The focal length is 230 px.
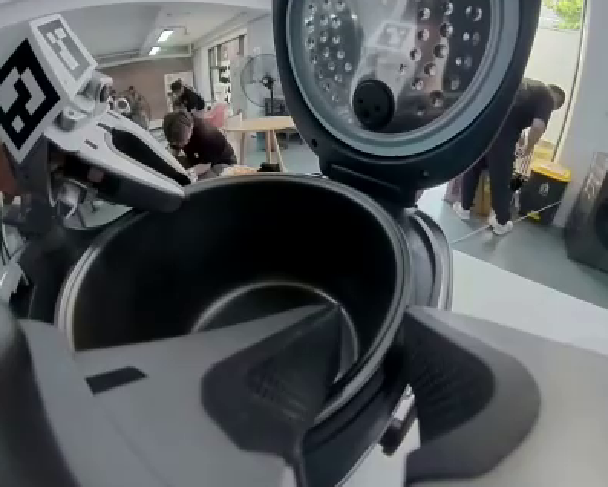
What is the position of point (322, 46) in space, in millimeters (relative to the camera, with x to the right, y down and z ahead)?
(6, -196, 184)

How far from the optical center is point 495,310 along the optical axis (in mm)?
285

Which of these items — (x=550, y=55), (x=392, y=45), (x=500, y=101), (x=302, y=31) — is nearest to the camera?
(x=500, y=101)

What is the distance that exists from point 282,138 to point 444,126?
4097mm

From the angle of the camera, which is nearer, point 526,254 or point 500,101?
point 500,101

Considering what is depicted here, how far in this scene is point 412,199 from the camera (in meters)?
0.189

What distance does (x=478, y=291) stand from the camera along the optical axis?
1.043ft

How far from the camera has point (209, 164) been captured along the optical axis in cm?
184.1

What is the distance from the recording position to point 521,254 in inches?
48.81

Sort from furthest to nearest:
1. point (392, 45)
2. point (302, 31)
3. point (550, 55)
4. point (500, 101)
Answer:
point (550, 55)
point (302, 31)
point (392, 45)
point (500, 101)

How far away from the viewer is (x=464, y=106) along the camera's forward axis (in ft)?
0.376

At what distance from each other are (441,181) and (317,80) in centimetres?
17.2

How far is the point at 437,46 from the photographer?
0.107m

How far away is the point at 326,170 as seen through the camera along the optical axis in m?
0.255

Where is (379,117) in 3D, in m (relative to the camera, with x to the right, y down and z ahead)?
(0.064, -0.114, 0.180)

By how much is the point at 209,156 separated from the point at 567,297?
2.153 m

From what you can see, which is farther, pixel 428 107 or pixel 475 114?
pixel 428 107

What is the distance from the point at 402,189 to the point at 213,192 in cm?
19.1

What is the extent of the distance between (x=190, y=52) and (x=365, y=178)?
8749 mm

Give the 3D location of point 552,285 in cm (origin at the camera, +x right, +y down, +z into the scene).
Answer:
(158.0, 38.9, 98.2)

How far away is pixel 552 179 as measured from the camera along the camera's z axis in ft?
3.824

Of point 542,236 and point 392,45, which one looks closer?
point 392,45

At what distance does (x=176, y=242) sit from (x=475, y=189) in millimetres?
1988
